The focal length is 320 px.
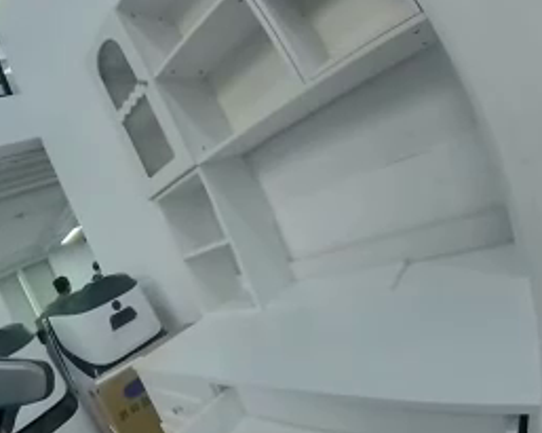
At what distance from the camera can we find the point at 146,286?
1.770 m

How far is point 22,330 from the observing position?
99.7cm

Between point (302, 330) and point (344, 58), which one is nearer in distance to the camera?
point (344, 58)

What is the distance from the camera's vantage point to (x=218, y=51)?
102.5 centimetres

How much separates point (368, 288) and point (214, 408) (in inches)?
20.30

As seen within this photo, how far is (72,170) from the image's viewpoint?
1894 millimetres

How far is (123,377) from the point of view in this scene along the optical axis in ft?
3.517

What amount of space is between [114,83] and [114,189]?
76.8 cm

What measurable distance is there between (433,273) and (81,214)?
6.891 ft

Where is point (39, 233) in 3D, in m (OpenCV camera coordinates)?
(-2.836, 0.116, 3.261)

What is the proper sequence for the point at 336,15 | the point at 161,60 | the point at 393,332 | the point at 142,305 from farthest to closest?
1. the point at 142,305
2. the point at 161,60
3. the point at 336,15
4. the point at 393,332

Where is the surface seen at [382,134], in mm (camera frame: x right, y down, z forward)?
(307, -224, 916)

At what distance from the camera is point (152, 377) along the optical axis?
820 millimetres

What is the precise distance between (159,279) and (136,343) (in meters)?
0.388

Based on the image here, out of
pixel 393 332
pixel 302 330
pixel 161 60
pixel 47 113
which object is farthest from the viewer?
pixel 47 113

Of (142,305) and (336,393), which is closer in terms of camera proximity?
(336,393)

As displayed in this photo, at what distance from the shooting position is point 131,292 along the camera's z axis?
1.518 meters

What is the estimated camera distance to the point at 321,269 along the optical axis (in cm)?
112.6

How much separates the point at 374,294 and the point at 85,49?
1768mm

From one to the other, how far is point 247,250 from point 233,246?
0.199 ft

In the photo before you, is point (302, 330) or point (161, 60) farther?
point (161, 60)

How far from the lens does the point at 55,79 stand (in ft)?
5.581

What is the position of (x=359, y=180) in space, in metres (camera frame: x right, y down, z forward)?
(0.258, -0.105, 0.984)
